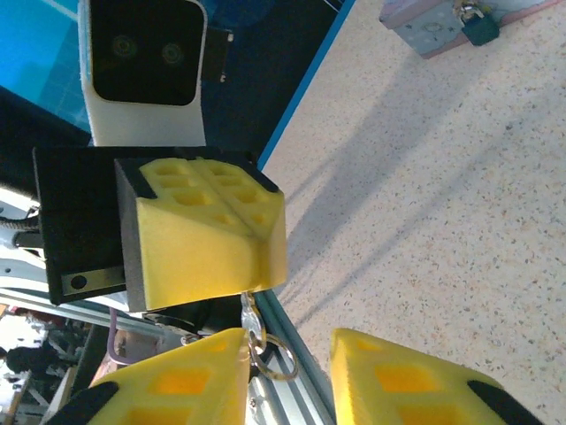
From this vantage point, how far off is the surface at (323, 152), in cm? I'd estimate 53.0cm.
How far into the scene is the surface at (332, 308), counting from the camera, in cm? It's about 37.5cm away.
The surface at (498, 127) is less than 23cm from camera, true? No.
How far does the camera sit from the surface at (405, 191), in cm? I'd say 35.4cm.
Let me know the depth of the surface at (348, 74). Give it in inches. Around 22.1in.
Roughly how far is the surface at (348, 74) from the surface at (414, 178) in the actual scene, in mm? About 286mm apart.
